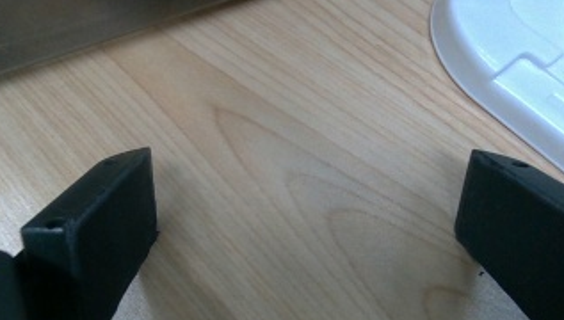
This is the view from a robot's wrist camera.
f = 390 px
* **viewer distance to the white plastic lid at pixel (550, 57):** 11.6 centimetres
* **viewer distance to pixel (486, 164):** 8.2 centimetres
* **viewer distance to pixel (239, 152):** 11.1 centimetres
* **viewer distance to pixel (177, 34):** 13.1 centimetres
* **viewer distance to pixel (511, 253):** 7.6 centimetres
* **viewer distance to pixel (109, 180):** 7.1 centimetres
